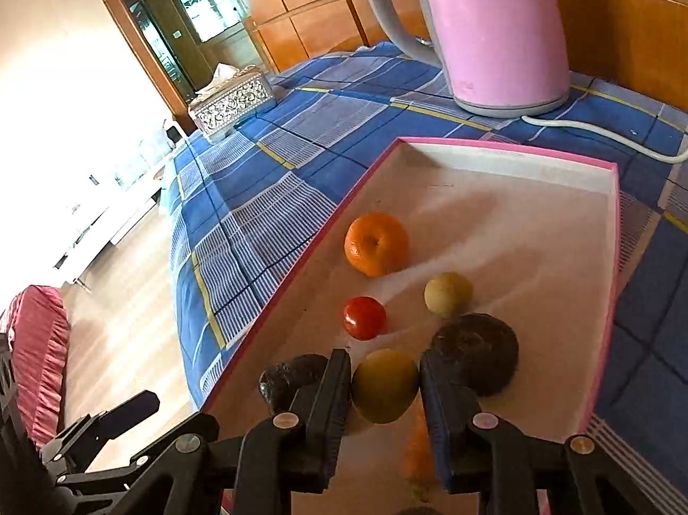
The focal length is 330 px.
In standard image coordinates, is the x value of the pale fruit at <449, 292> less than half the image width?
no
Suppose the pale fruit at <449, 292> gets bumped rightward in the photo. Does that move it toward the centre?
no
